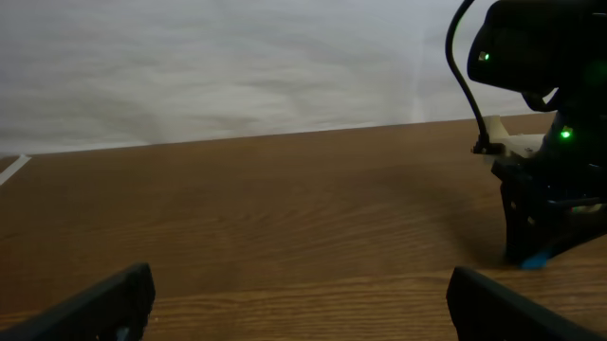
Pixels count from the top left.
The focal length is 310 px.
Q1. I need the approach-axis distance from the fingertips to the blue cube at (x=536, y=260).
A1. Roughly 170 millimetres.

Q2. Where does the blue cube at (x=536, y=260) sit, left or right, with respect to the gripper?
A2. Right.

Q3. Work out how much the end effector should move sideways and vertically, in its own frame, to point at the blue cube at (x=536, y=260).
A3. 223 millimetres right and 136 millimetres down.

